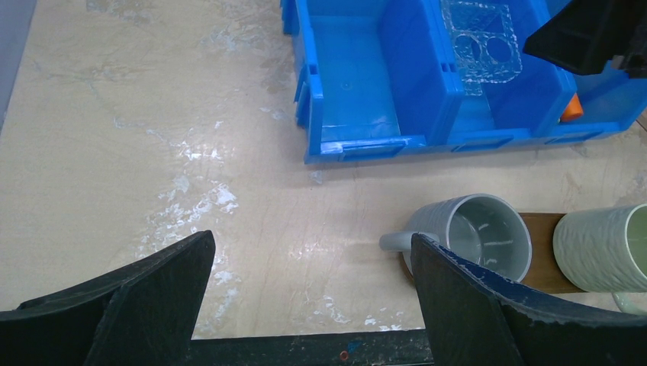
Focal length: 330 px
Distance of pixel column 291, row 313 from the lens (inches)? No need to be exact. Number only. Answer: 14
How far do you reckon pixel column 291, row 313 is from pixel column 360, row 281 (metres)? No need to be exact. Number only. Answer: 0.09
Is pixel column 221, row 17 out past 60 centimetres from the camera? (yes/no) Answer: no
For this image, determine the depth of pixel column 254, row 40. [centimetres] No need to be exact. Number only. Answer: 44
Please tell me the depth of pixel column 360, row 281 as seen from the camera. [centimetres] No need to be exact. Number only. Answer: 38
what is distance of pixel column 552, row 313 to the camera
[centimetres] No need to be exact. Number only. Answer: 6
